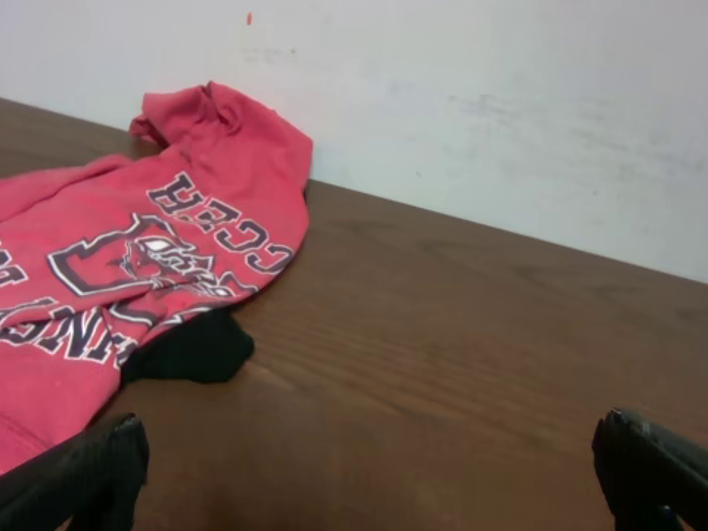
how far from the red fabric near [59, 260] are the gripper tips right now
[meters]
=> Approximately 0.31 m
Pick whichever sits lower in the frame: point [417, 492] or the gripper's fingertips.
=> Point [417, 492]
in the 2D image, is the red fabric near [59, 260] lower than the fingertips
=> No
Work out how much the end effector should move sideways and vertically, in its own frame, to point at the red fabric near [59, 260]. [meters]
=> Left 0.21 m, down 0.06 m
